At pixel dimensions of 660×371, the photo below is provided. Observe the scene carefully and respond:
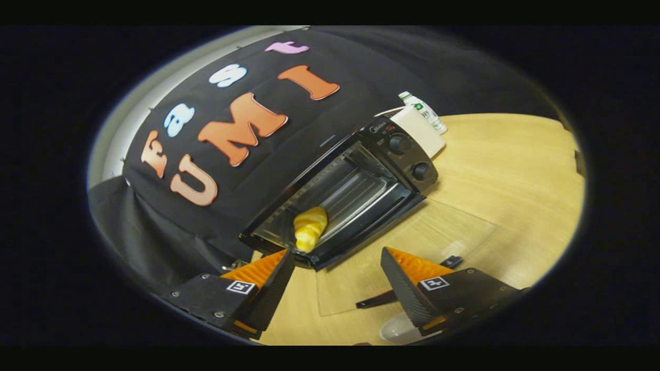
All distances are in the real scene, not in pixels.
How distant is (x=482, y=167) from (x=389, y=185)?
188 millimetres

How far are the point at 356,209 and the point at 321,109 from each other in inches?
25.12

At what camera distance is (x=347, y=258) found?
0.32 metres

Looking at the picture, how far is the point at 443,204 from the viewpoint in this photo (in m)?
0.24

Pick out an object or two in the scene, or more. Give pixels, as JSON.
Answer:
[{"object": "black toaster oven", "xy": [357, 180]}, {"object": "clear plastic bottle", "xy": [424, 110]}]

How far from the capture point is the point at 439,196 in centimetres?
26.3

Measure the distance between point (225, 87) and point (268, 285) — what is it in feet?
3.22

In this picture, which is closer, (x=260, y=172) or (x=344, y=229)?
(x=344, y=229)

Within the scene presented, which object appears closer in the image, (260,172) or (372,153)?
(372,153)

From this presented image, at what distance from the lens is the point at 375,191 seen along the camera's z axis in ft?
1.00

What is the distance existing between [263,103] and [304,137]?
11.34 inches

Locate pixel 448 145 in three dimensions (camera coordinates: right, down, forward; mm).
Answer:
(290, -118, 339)

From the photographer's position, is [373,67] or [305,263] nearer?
[305,263]

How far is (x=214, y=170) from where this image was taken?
72.7cm

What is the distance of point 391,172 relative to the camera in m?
0.27

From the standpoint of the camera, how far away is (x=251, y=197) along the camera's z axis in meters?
0.80

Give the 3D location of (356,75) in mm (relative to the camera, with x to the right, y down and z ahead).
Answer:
(127, -652, 702)

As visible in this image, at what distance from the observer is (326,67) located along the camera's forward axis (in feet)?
2.20
